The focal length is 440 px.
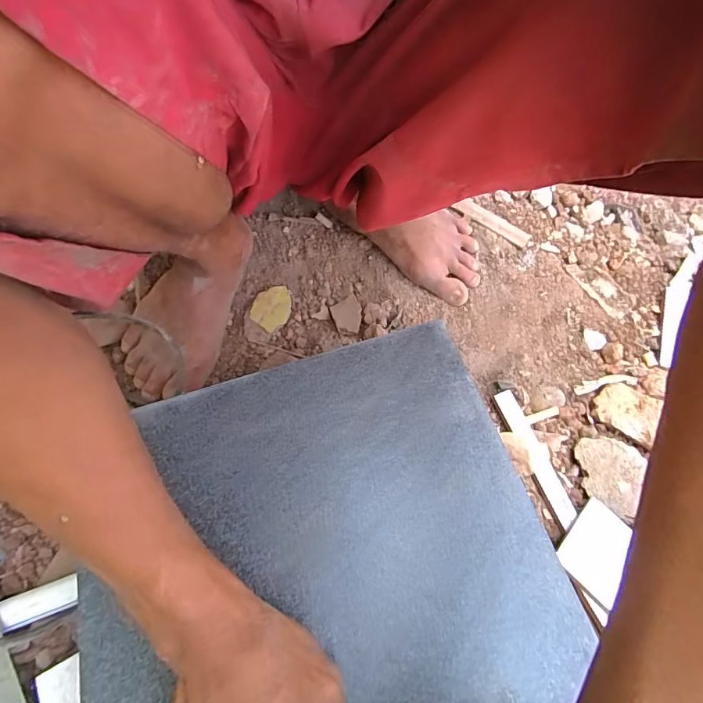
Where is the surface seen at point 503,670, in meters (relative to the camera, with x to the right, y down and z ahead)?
(0.092, 0.189, 0.270)

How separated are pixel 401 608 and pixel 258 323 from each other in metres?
0.300

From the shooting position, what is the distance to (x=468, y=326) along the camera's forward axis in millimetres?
490

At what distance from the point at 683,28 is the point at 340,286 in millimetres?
391

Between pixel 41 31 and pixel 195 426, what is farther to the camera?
pixel 195 426

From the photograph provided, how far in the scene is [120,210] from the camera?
8.38 inches

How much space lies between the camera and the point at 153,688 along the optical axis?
27.4 cm

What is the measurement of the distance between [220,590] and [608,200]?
23.93 inches

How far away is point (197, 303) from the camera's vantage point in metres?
0.433

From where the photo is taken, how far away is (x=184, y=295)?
17.27 inches

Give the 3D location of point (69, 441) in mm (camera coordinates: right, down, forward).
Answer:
(-136, 43, 230)

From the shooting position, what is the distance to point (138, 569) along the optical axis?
0.755 feet

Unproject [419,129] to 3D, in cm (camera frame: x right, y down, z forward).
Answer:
(3.5, -11.4, 21.9)

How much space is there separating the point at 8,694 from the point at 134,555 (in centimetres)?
19.8

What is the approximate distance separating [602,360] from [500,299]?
0.126m

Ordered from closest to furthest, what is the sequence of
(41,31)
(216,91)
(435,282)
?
(41,31) < (216,91) < (435,282)

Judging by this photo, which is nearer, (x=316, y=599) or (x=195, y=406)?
(x=316, y=599)

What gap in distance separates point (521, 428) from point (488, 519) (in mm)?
139

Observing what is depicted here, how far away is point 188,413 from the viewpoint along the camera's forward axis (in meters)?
0.346

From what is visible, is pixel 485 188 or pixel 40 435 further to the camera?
pixel 485 188

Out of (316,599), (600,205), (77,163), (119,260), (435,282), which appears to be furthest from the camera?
(600,205)

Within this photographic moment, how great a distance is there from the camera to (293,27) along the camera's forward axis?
0.708 ft

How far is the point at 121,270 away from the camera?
0.268 meters
